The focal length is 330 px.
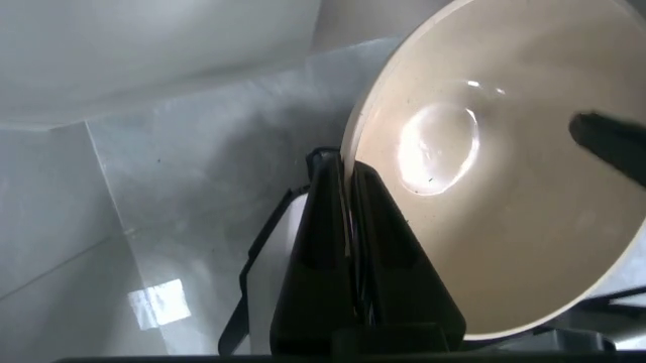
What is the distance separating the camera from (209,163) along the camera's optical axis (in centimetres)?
68.3

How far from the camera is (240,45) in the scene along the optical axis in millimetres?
343

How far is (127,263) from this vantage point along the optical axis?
2.216 feet

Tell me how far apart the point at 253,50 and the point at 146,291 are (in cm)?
59.5

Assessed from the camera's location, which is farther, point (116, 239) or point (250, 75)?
point (116, 239)

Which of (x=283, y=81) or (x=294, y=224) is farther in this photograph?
(x=283, y=81)

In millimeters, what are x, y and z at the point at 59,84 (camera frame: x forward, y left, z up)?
(294, 238, 92)

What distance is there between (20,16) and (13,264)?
0.391 metres

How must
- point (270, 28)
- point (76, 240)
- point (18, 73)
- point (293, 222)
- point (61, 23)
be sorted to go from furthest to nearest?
point (76, 240)
point (293, 222)
point (270, 28)
point (18, 73)
point (61, 23)

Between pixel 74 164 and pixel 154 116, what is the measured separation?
0.166 meters

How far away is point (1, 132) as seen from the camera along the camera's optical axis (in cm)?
44.4

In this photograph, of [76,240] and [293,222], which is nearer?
[293,222]

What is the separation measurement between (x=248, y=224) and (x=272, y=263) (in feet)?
0.805

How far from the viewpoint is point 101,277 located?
1.930ft

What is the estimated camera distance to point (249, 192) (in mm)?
700

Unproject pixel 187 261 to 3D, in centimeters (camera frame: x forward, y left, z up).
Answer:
(71.1, 29.3, -16.6)

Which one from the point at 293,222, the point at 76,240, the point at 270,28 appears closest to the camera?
the point at 270,28

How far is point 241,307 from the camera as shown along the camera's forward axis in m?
0.515

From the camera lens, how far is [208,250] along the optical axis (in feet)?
2.336

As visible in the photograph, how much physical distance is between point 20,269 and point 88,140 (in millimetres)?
294

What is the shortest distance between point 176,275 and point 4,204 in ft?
1.140

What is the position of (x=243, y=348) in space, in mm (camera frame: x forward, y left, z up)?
(542, 130, -271)

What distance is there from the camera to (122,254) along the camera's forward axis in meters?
0.664
